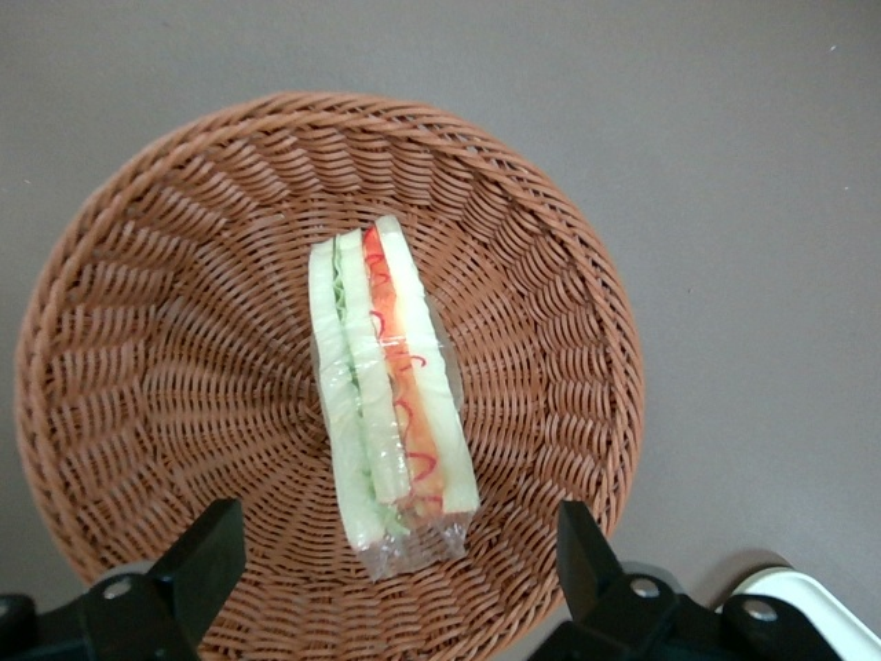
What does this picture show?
A plastic-wrapped sandwich lies in a round woven basket on a grey surface, with black gripper fingers at the bottom edge.
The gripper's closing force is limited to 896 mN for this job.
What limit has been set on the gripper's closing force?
The closing force is limited to 896 mN.
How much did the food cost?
Can't tell from the photo.
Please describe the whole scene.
A round, brown wicker basket sits on a plain grey surface, seen from above, and holds a sandwich in clear wrapping with green and orange-red fillings. Two black gripper fingers reach in from the bottom edge. Part of a white object shows in the lower right corner.
If we only count the gripper's forward direction, how far is the reddish-brown wicker basket at column 167, row 358 from the fingertips (inches)?
around 5.0 inches
